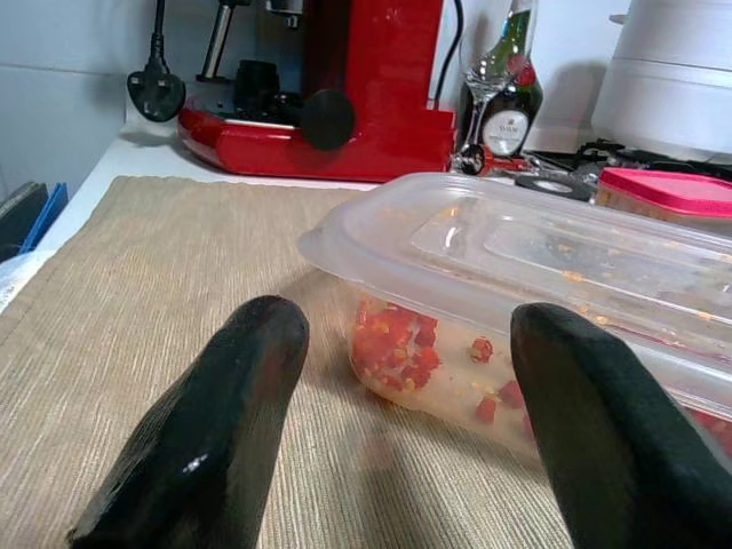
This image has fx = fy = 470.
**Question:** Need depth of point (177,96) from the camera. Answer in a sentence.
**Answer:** The distance from the camera to point (177,96) is 42.9 cm.

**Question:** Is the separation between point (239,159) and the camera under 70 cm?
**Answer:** Yes

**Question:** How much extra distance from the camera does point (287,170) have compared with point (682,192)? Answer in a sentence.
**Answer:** Subtracting the depth of point (682,192) from that of point (287,170) gives 16.0 cm.

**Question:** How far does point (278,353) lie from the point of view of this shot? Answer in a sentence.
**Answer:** Looking through the camera, point (278,353) is about 8.0 cm away.

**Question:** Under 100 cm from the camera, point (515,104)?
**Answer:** Yes

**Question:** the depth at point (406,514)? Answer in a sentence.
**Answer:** Relative to the camera, point (406,514) sits at a depth of 12.0 cm.

